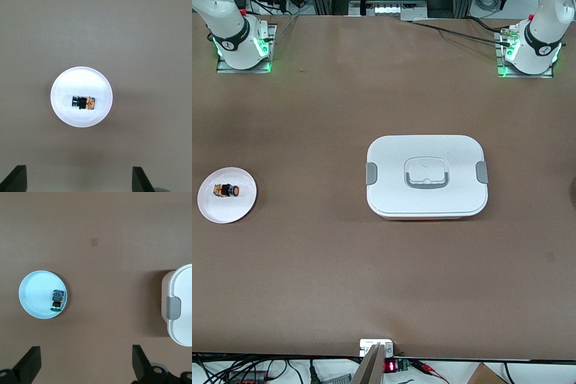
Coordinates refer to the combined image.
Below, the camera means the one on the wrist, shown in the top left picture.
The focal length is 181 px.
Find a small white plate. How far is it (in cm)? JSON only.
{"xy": [64, 113], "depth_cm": 56.3}
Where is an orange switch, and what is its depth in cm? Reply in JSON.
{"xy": [83, 102], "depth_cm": 53.1}
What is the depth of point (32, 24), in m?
0.51
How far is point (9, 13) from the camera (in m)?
0.50
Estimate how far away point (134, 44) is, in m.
0.52
